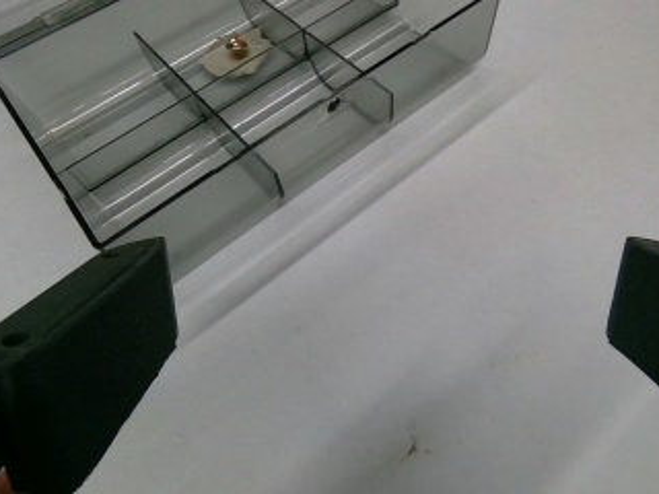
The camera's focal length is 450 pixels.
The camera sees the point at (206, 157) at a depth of 20.2 centimeters.
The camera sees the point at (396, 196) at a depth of 18.5 centimeters.
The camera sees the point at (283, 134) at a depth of 15.2 centimeters.
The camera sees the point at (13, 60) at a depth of 19.9 centimeters.
